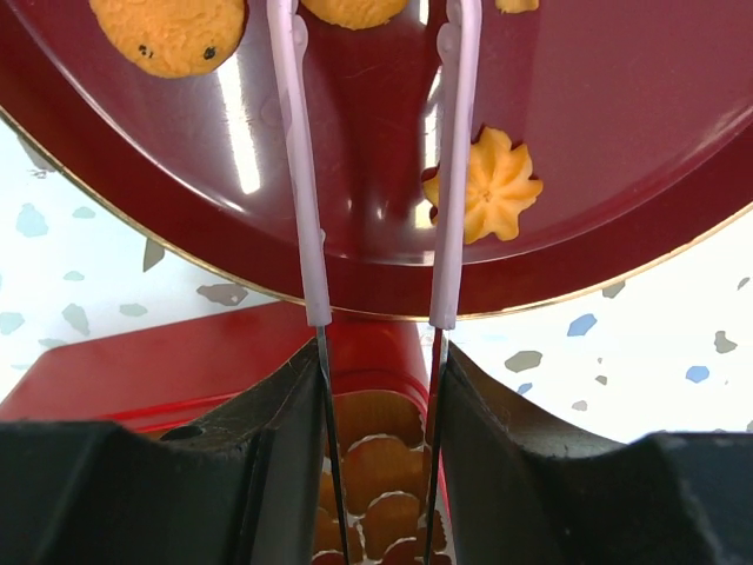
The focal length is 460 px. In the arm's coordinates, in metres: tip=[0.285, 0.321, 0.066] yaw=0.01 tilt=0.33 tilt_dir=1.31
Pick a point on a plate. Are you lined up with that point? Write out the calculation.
Plate: at (611, 141)
Where the gripper would land: (373, 282)
Offset right in the image ≈ 0.090 m
Offset up in the image ≈ 0.050 m
Image right, in the arm's axes = (cos(yaw), sin(yaw)) = (cos(0.01), sin(0.01)) = (1.000, 0.010)
Image up, in the arm's axes = (-sin(yaw), cos(yaw)) = (-0.010, 1.000)
Move = offset right * image right + offset up * image up = 0.090 * (1.000, 0.010) + 0.050 * (-0.010, 1.000) = (0.089, 0.051) m
Goal = tip + move = (0.285, 0.321) + (0.089, 0.051) = (0.374, 0.372) m
Distance to move = sqrt(0.089^2 + 0.051^2) = 0.103 m
Lined up (within 0.02 m)? 0.103 >= 0.02, so no
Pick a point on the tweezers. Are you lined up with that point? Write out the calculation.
Tweezers: at (294, 175)
Where the gripper would land: (373, 282)
Offset right in the image ≈ -0.021 m
Offset up in the image ≈ 0.057 m
Image right, in the arm's axes = (cos(yaw), sin(yaw)) = (cos(0.01), sin(0.01)) = (1.000, 0.010)
Image up, in the arm's axes = (-sin(yaw), cos(yaw)) = (-0.010, 1.000)
Move = offset right * image right + offset up * image up = -0.021 * (1.000, 0.010) + 0.057 * (-0.010, 1.000) = (-0.022, 0.057) m
Goal = tip + move = (0.285, 0.321) + (-0.022, 0.057) = (0.263, 0.378) m
Distance to move = sqrt((-0.022)^2 + 0.057^2) = 0.061 m
Lined up (within 0.02 m)? 0.061 >= 0.02, so no
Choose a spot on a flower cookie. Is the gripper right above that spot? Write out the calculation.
Flower cookie: at (488, 184)
Where the gripper would land: (373, 282)
Offset right in the image ≈ 0.042 m
Offset up in the image ≈ 0.039 m
Image right, in the arm's axes = (cos(yaw), sin(yaw)) = (cos(0.01), sin(0.01)) = (1.000, 0.010)
Image up, in the arm's axes = (-sin(yaw), cos(yaw)) = (-0.010, 1.000)
Move = offset right * image right + offset up * image up = 0.042 * (1.000, 0.010) + 0.039 * (-0.010, 1.000) = (0.042, 0.039) m
Goal = tip + move = (0.285, 0.321) + (0.042, 0.039) = (0.327, 0.360) m
Distance to move = sqrt(0.042^2 + 0.039^2) = 0.057 m
Lined up (within 0.02 m)? 0.057 >= 0.02, so no
